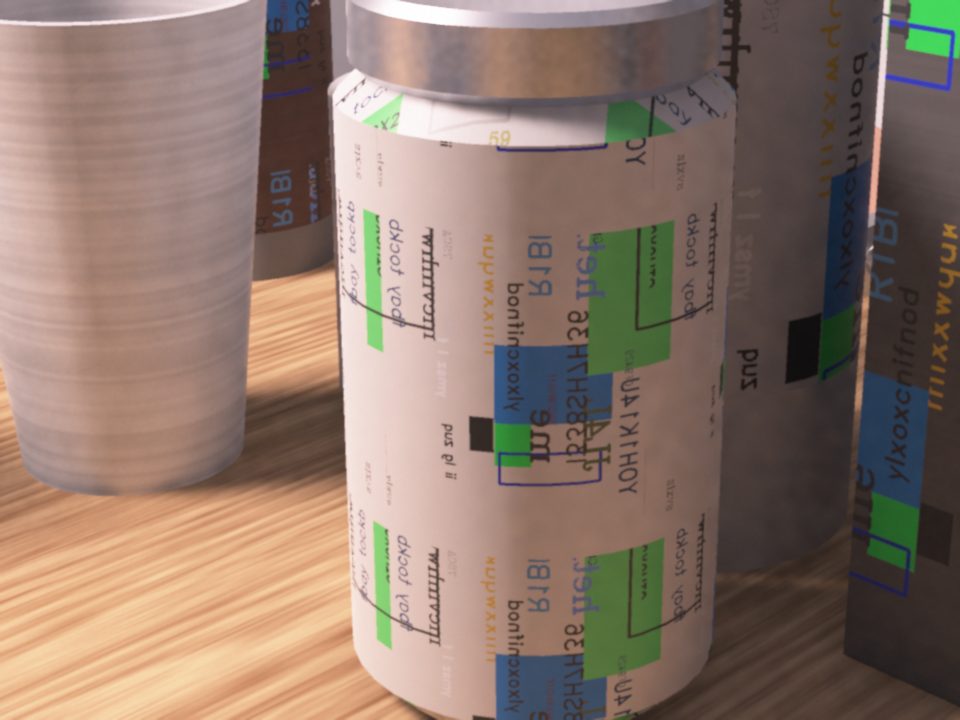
From the camera's point of view, is the point at x=162, y=6 more than 30 centimetres away? Return a boolean.
Answer:
True
The jar at x=534, y=348 — depth? A rough figure will do. Spell it out.
Answer:
Thirty-one centimetres
Is the point at x=615, y=114 or the point at x=818, y=402 the nearer one?
Answer:
The point at x=615, y=114
Looking at this photo, what's the depth of the point at x=561, y=401? A rough figure will do. Spell it out.
Answer:
Thirty-one centimetres
What's the camera's distance to the point at x=401, y=440? A rough figure will do. Spell it out.
Answer:
Thirty-three centimetres
